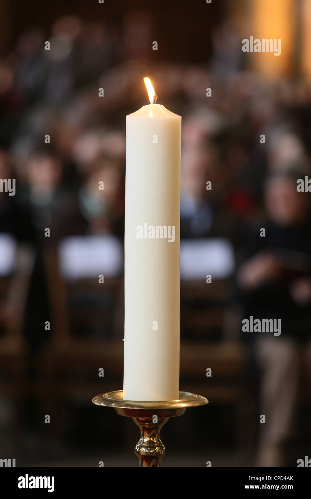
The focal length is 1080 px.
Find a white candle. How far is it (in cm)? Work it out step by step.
Pixel: (153, 253)
Edges: (148, 79), (151, 398)
Size in pixels = √((151 - 148)² + (398 - 79)²) = 319 px
Actual size ≈ 40.4 cm
Depth = focal length · actual size / size in pixels = 1080 · 40.4 / 319 = 136.8 cm
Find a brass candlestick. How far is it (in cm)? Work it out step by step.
Pixel: (149, 419)
Edges: (93, 402), (207, 402)
Size in pixels = 207 - 93 = 114 px
Actual size ≈ 14.3 cm
Depth = focal length · actual size / size in pixels = 1080 · 14.3 / 114 = 135.5 cm
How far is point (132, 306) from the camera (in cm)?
137.0
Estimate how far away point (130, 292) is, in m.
1.371
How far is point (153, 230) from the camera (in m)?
1.364
